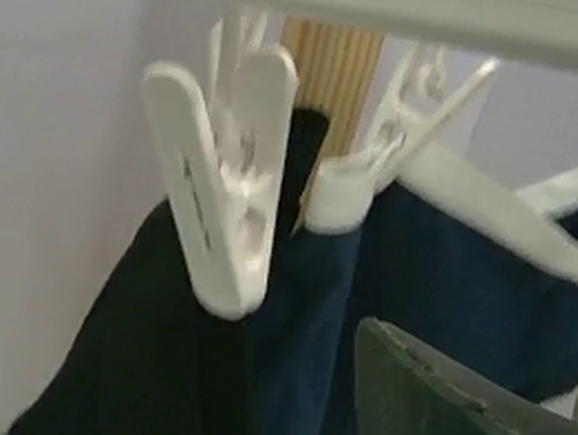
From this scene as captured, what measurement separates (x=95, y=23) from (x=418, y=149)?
0.225 metres

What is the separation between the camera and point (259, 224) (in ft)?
0.606

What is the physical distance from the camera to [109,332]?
0.263m

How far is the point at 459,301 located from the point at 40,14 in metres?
0.252

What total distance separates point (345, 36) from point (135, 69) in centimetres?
14.4

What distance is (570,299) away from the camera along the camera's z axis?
335 mm

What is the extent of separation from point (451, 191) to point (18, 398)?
368 millimetres

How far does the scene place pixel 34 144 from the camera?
1.534 ft

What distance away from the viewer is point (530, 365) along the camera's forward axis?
0.344m

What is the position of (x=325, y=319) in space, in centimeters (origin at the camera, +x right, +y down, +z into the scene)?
(1.0, 3.2, 27.7)

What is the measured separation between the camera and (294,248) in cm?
26.5

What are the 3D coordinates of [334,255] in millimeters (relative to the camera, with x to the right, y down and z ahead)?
(13, 11, 268)

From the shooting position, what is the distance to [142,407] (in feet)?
0.848

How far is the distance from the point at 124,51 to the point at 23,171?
87mm

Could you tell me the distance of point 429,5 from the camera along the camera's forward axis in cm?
10.9

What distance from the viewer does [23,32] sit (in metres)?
0.430

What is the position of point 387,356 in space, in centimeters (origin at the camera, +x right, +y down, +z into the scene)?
(1.4, 2.1, 13.4)

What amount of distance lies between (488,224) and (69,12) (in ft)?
0.802
